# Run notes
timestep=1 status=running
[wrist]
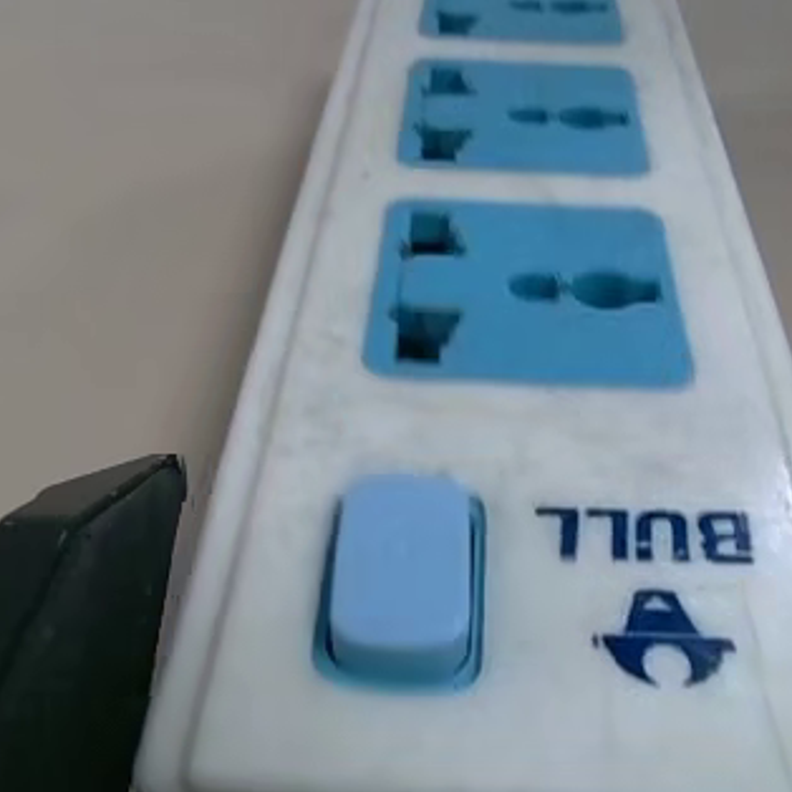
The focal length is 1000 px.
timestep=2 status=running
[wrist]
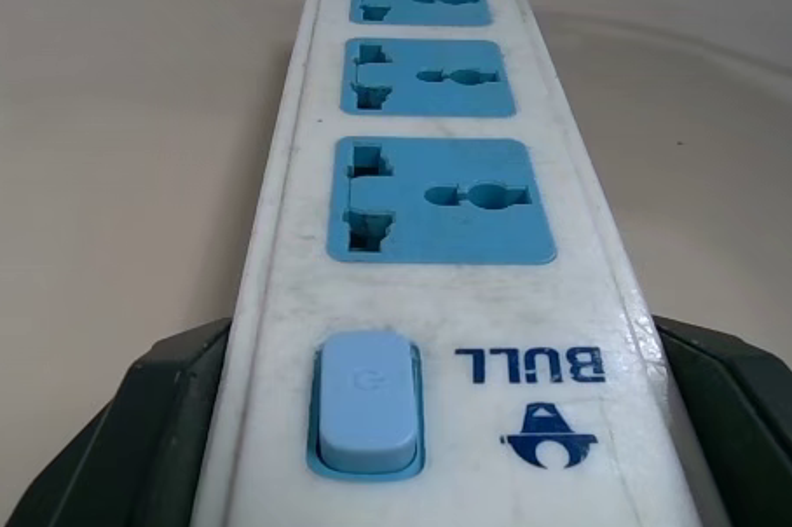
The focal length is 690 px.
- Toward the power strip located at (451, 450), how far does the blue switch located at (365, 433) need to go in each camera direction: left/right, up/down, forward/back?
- 0.01 meters to the right, then 0.00 meters down, then 0.00 meters forward
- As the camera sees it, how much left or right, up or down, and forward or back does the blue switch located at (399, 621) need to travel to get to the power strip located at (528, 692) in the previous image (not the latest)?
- 0.01 meters to the right, then 0.01 meters down, then 0.00 meters back
